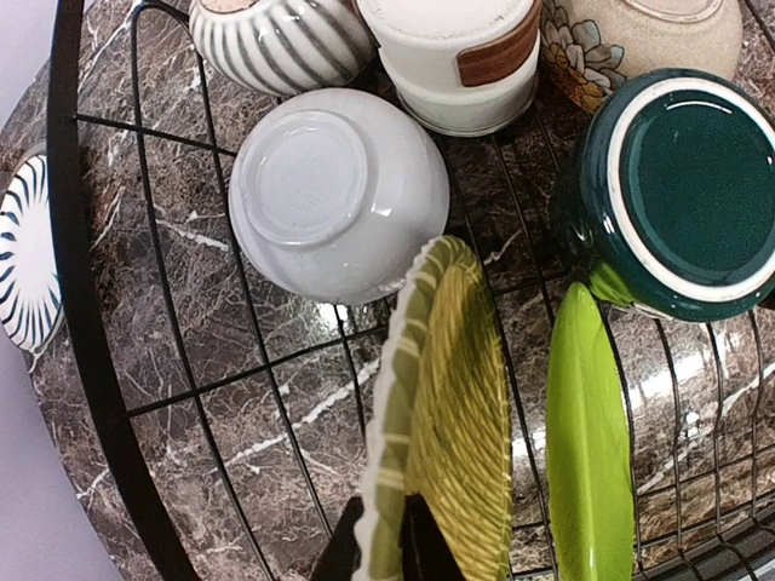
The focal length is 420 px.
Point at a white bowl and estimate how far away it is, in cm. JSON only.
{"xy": [340, 188], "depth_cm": 15.9}
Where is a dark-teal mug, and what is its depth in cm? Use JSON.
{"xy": [662, 205], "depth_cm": 9.9}
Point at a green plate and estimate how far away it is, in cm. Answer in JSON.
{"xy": [587, 435], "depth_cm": 9.0}
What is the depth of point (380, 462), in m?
0.077
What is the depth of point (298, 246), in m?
0.165
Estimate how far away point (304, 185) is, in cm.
16.4
